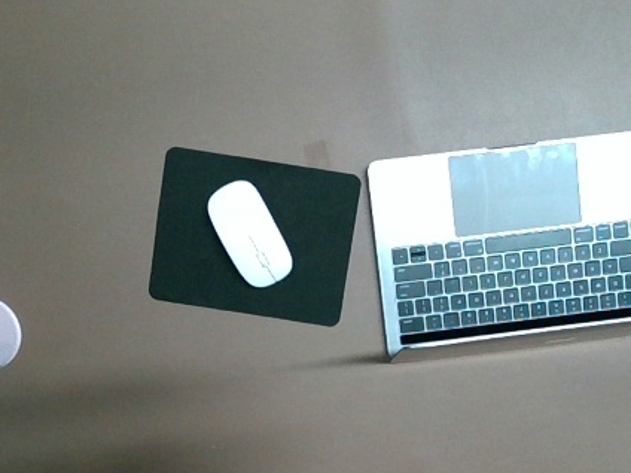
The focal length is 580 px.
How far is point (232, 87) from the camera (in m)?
0.594
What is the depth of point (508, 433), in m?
0.635
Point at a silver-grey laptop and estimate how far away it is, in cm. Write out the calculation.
Pixel: (514, 246)
Endpoints: (572, 139), (595, 337)
Span in the image = sqrt((595 - 572)^2 + (337 - 139)^2) = 199 px
Actual span ≈ 21.2 cm
Depth = focal length * actual span / span in the image = 580 * 21.2 / 199 = 61.8 cm
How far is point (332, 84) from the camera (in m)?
0.595
